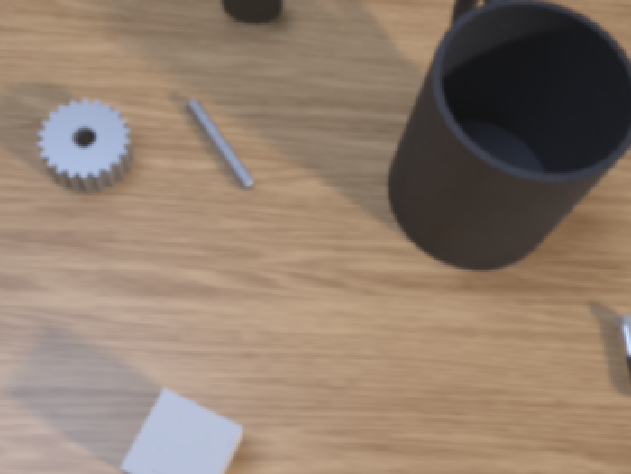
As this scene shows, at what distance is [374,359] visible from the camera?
1.096 feet

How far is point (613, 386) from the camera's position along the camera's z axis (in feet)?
1.12

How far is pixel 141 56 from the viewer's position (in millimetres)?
379

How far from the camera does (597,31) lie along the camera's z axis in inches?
11.90

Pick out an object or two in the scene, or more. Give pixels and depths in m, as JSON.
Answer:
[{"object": "mug", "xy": [520, 114], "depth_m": 0.364}, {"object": "bolt", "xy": [630, 354], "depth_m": 0.340}, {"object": "cube", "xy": [182, 451], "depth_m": 0.282}, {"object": "gear", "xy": [80, 134], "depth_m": 0.347}]

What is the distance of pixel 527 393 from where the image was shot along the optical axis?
335 mm

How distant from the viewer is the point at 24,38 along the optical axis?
14.81 inches

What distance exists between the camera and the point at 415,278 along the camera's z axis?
0.35 m

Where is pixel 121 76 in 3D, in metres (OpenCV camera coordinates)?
(-0.089, -0.074, 0.374)

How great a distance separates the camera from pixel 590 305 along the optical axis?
1.159ft

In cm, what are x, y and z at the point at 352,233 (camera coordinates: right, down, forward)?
(1.6, -0.2, 35.5)
